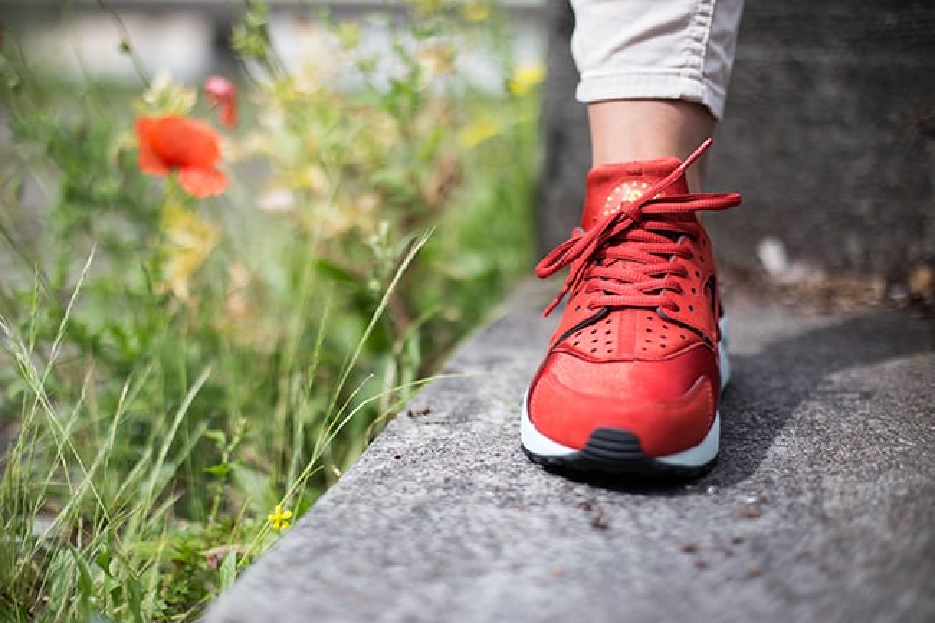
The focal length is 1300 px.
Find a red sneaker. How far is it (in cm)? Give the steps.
Position in the image: (632, 330)
Endpoints: (614, 471), (655, 160)
Span in the image = √((655 − 614)² + (471 − 160)²) = 314 px
Real span ≈ 15.6 cm
Distance = focal length × real span ÷ span in the image = 1300 × 15.6 ÷ 314 = 64.6 cm
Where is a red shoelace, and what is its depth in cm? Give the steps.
Position in the image: (635, 246)
Endpoints: (543, 312), (737, 193)
Span in the image = √((737 − 543)² + (312 − 193)²) = 228 px
Real span ≈ 11.9 cm
Distance = focal length × real span ÷ span in the image = 1300 × 11.9 ÷ 228 = 67.9 cm
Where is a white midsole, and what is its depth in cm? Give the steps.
Position in the image: (676, 458)
Endpoints: (522, 446), (719, 413)
Span in the image = √((719 − 522)² + (446 − 413)²) = 200 px
Real span ≈ 9.5 cm
Distance = focal length × real span ÷ span in the image = 1300 × 9.5 ÷ 200 = 61.8 cm
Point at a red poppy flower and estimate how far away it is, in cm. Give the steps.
Position in the image: (181, 153)
Endpoints: (137, 120), (226, 184)
Span in the image = √((226 − 137)² + (184 − 120)²) = 110 px
Real span ≈ 7.1 cm
Distance = focal length × real span ÷ span in the image = 1300 × 7.1 ÷ 110 = 83.9 cm
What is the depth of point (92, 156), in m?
0.92
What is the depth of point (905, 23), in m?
0.96
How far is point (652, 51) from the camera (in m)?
0.70
